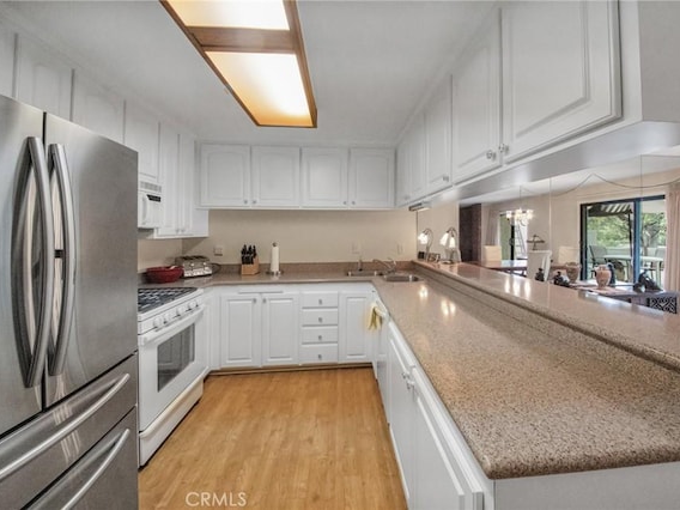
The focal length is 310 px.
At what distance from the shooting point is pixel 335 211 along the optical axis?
368 centimetres

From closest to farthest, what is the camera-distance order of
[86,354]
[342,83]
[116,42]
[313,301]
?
[86,354], [116,42], [342,83], [313,301]

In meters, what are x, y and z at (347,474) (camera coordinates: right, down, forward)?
(0.05, 1.21, 1.73)

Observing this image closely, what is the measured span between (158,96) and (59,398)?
2069mm

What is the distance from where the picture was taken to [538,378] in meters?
0.89

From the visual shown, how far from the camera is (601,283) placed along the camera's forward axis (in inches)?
80.6

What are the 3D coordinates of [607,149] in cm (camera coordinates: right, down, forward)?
(79, -31, 88)

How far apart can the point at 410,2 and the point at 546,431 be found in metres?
1.57

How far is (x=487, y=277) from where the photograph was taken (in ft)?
6.88

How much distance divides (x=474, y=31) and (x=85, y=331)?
1976 mm

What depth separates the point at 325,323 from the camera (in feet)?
10.1

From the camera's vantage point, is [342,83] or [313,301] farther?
[313,301]

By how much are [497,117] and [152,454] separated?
259 cm

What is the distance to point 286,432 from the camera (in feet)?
6.99

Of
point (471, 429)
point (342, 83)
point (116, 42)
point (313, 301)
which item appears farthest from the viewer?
point (313, 301)

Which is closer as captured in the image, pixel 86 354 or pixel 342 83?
pixel 86 354

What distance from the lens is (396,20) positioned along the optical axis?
140cm

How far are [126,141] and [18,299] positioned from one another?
1752mm

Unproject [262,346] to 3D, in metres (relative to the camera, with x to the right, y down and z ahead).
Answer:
(-0.73, 0.88, 3.03)

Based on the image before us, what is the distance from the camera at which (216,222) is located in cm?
361

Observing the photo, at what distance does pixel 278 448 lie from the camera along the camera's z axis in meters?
1.97

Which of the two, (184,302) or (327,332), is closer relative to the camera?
(184,302)

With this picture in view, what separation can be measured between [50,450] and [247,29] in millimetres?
1501
